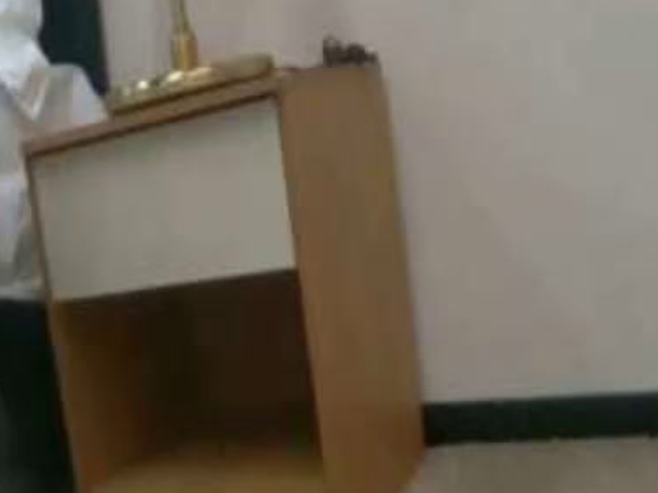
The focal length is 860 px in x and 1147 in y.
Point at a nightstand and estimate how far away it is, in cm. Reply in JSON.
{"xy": [221, 228], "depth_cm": 100.0}
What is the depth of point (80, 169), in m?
1.076
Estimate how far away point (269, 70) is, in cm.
110.0
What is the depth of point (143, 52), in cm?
140.3
